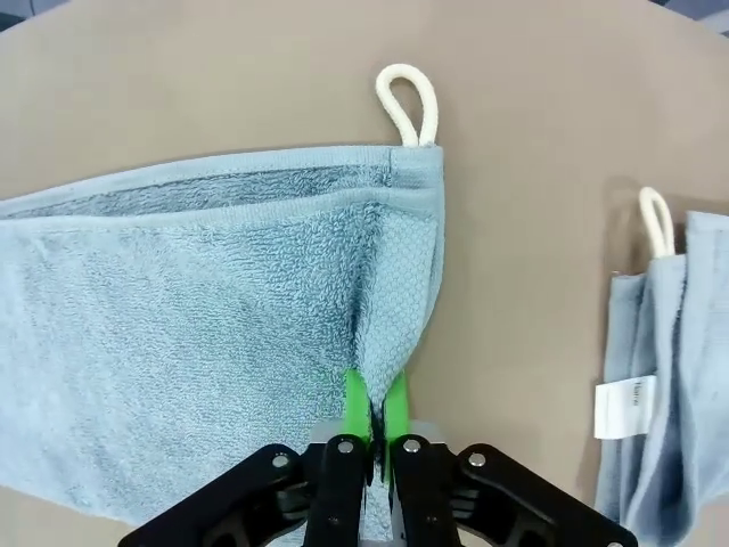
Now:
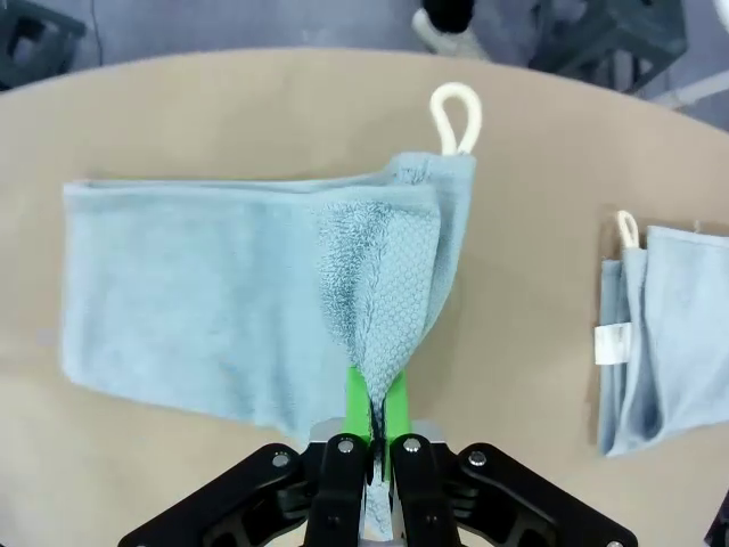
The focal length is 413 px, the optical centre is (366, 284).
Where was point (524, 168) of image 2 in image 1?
[462, 117]
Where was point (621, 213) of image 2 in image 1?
[645, 194]
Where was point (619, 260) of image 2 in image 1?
[640, 275]
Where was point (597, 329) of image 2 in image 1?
[599, 388]
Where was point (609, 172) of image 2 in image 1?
[621, 119]
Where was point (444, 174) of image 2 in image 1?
moved
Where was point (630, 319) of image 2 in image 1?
[655, 366]
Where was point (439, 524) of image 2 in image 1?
on the gripper
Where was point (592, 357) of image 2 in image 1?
[591, 423]
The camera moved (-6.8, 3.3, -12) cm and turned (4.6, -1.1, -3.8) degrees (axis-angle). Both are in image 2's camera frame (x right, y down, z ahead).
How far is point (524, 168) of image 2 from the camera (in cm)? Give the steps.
Match in image 1: (462, 117)
Lens distortion: too large to triangulate
Estimated depth: about 26.4 cm
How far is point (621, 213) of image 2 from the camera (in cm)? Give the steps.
Match in image 1: (645, 194)
Lens distortion: too large to triangulate
Estimated depth: about 26.0 cm
